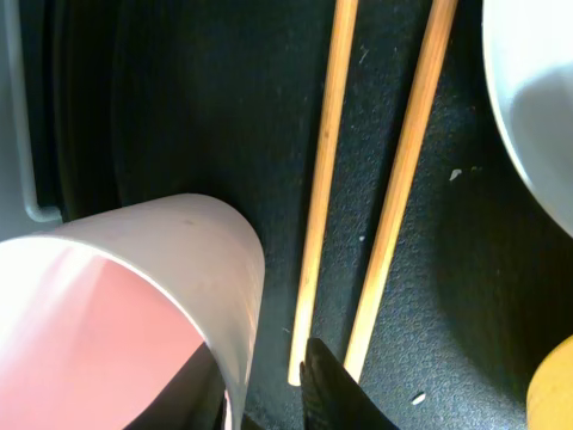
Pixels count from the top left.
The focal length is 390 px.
the point at <285, 133> observed depth: 5.7 inches.
the point at <265, 75> depth (from camera): 5.5 inches.
camera range to the point at <197, 398>: 2.5 inches.
distance from camera to the point at <225, 26>: 5.4 inches.
